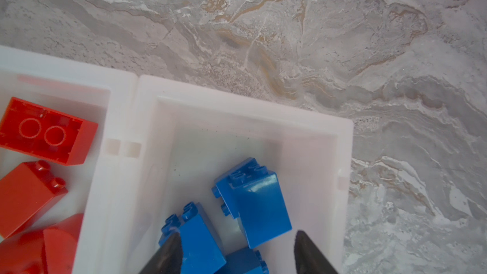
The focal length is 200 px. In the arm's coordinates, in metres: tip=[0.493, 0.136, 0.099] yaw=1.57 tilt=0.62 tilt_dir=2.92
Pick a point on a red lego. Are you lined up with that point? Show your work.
Red lego: pixel (39, 131)
Going straight down, the gripper lands at: (221, 208)
Error right in the image: about -0.128 m
Error up in the image: about 0.056 m
Image right, in the arm's axes = (cos(yaw), sin(yaw)) = (cos(1.57), sin(1.57)) = (0.001, 1.000)
Image up, in the arm's axes = (-sin(yaw), cos(yaw)) = (-1.000, 0.001)
Move = error right * image right + error up * image up = -0.128 * (0.001, 1.000) + 0.056 * (-1.000, 0.001) = (-0.056, -0.128) m
Target = tip + move = (0.493, 0.136) + (-0.056, -0.128) = (0.437, 0.008) m
Length of the move = sqrt((-0.056)^2 + (-0.128)^2) = 0.140 m
Lined up (within 0.02 m)? 0.140 >= 0.02, so no
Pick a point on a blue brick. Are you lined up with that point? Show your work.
Blue brick: pixel (203, 257)
Going straight down, the gripper lands at: (221, 208)
Error right in the image: about -0.014 m
Error up in the image: about -0.025 m
Image right, in the arm's axes = (cos(yaw), sin(yaw)) = (cos(1.57), sin(1.57)) = (0.001, 1.000)
Image up, in the arm's axes = (-sin(yaw), cos(yaw)) = (-1.000, 0.001)
Move = error right * image right + error up * image up = -0.014 * (0.001, 1.000) + (-0.025) * (-1.000, 0.001) = (0.025, -0.014) m
Target = tip + move = (0.493, 0.136) + (0.025, -0.014) = (0.518, 0.122) m
Length of the move = sqrt(0.025^2 + (-0.014)^2) = 0.029 m
Lined up (within 0.02 m)? 0.029 >= 0.02, so no
